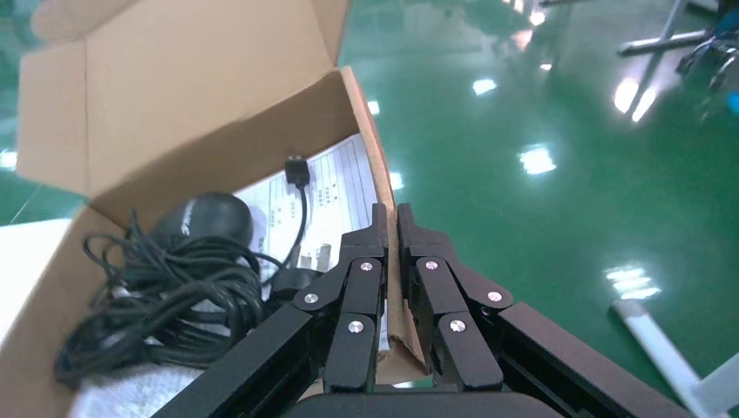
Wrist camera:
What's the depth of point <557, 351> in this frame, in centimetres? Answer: roughly 8.0 centimeters
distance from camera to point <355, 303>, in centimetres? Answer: roughly 9.5 centimeters
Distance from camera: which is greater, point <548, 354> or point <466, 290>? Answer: point <466, 290>
